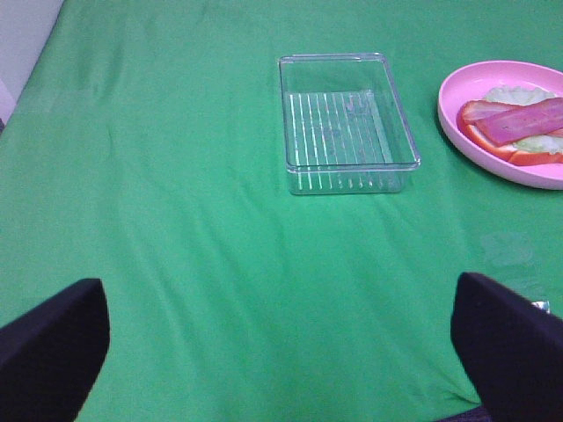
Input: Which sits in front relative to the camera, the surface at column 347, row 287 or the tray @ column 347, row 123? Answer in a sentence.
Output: It looks like the surface at column 347, row 287 is nearer.
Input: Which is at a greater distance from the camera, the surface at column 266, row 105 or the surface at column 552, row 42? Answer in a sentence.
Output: The surface at column 552, row 42 sits farther back.
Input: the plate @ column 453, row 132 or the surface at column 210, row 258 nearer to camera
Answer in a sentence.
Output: It's the surface at column 210, row 258.
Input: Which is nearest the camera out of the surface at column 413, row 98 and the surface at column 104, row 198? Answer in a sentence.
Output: The surface at column 104, row 198 is nearer the lens.
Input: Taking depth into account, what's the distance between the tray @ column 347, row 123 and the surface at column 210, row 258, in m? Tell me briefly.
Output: Straight line: 0.244 metres.
